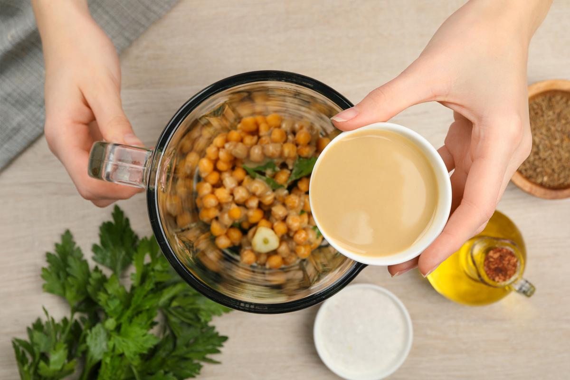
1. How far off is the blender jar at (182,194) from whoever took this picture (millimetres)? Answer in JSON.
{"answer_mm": 304}
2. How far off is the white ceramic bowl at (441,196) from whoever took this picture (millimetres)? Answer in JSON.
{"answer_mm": 237}
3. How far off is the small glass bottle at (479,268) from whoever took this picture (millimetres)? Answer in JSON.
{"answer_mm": 369}
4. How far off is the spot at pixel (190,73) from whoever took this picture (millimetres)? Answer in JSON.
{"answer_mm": 378}
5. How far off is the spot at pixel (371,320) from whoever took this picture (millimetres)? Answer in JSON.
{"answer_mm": 384}
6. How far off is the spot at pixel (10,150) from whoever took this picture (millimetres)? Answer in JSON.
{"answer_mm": 378}
